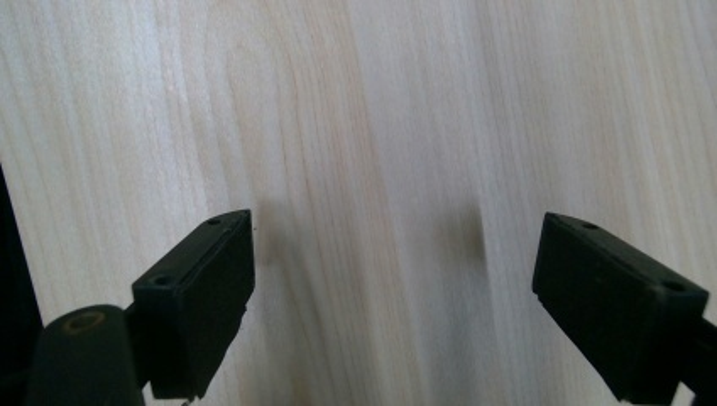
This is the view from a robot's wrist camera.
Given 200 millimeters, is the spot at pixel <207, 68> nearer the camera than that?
yes
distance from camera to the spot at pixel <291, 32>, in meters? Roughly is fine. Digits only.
0.11
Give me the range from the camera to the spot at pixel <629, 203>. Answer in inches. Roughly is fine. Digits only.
5
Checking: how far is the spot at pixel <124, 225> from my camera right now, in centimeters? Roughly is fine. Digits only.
11
